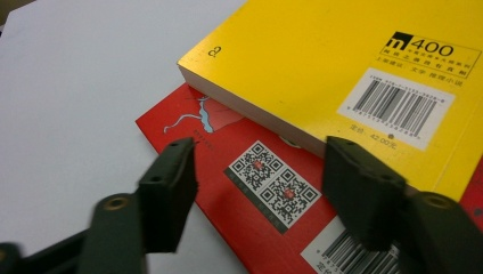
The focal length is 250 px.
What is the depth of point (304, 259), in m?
0.096
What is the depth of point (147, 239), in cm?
7.0
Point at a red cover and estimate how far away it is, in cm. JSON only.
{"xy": [269, 219], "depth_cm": 10.7}
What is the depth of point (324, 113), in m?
0.100
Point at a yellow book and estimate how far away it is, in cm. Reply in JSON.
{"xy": [358, 71], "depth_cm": 10.4}
